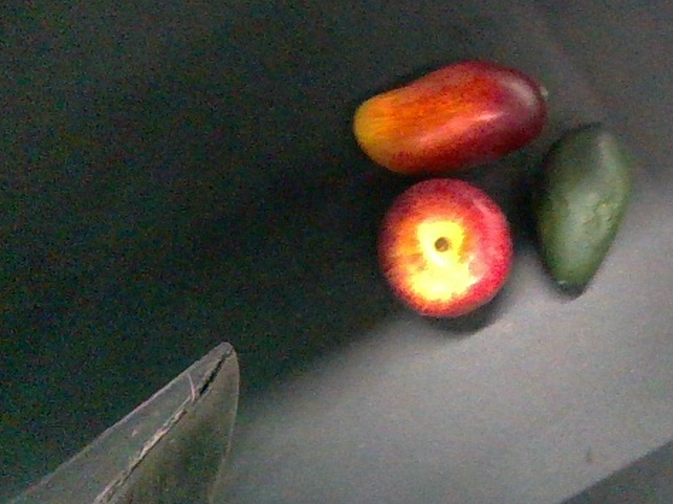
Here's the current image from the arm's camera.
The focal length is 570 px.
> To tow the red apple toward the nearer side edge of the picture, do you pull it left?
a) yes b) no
b
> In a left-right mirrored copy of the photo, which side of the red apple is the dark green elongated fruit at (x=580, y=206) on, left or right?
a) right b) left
b
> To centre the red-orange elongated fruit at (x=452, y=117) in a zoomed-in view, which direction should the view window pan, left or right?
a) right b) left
a
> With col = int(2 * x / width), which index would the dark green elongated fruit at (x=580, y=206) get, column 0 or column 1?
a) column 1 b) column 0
a
